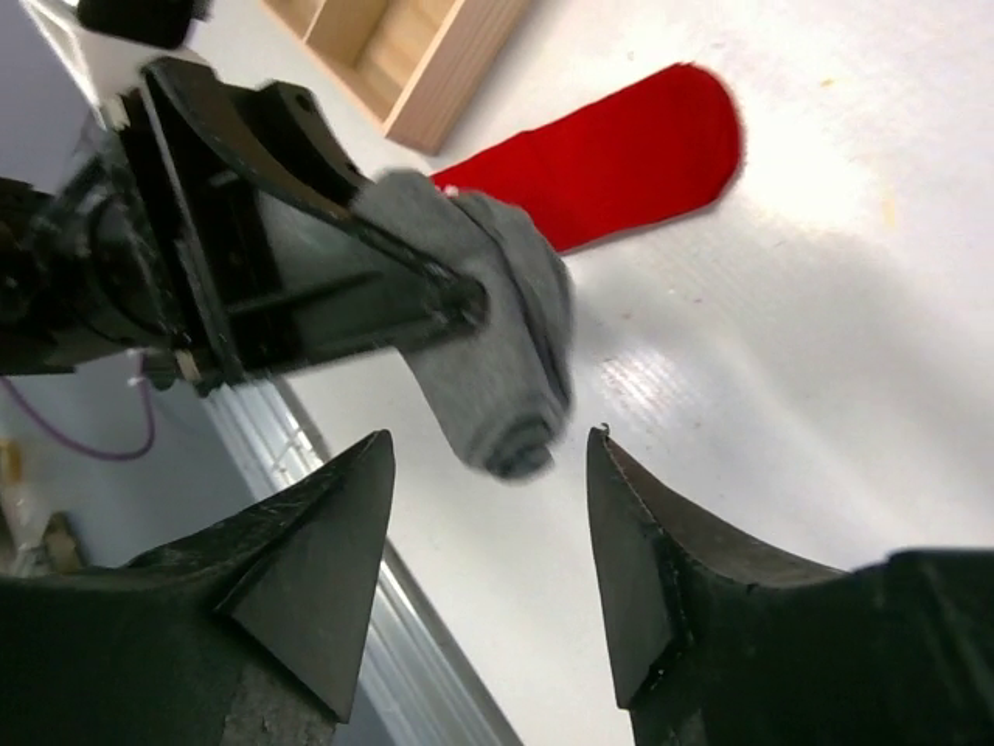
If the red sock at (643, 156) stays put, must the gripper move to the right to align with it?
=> yes
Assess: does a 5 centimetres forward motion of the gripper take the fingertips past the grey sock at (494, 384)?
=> yes
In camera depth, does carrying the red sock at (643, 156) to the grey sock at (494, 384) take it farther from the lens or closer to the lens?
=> closer
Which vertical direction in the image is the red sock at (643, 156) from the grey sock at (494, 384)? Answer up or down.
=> up
